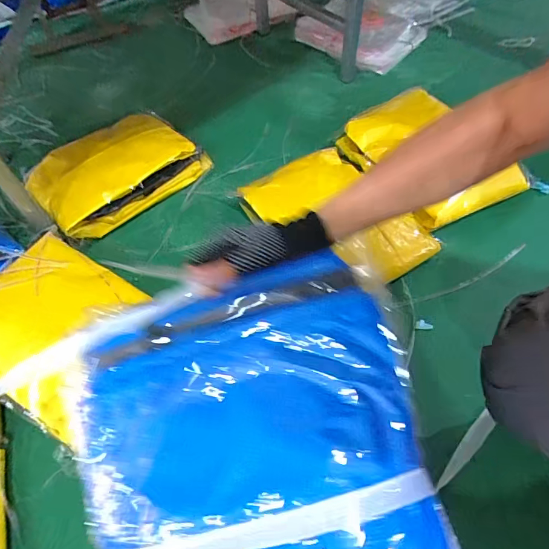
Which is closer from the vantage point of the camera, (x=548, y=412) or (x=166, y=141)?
(x=548, y=412)

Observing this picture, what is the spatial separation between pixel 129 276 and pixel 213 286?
488mm

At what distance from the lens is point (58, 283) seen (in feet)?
2.068

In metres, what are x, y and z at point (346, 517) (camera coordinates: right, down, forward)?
(0.044, 0.148, 0.233)

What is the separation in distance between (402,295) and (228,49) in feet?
3.316

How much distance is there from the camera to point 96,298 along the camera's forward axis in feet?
2.075

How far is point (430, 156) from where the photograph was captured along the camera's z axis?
340 millimetres

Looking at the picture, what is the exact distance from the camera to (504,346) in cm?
28.8

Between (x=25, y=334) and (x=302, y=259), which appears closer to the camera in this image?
(x=302, y=259)

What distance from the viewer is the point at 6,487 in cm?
54.6

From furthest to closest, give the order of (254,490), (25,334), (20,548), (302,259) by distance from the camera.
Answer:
1. (25,334)
2. (20,548)
3. (302,259)
4. (254,490)

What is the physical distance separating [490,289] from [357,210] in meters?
0.447

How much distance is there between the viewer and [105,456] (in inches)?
11.36

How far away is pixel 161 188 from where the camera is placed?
833 millimetres

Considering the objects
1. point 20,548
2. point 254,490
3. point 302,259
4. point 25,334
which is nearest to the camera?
point 254,490

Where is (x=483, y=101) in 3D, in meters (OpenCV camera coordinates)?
(0.178, -0.147, 0.327)

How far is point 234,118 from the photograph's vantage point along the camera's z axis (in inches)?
37.44

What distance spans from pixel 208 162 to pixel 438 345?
1.958 ft

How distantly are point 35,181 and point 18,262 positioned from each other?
0.858ft

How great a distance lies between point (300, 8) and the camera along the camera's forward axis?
3.566ft

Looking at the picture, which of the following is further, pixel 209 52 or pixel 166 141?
pixel 209 52

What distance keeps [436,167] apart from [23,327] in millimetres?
612

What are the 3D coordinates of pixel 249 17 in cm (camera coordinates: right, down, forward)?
(-8.2, -83.7, 125.1)
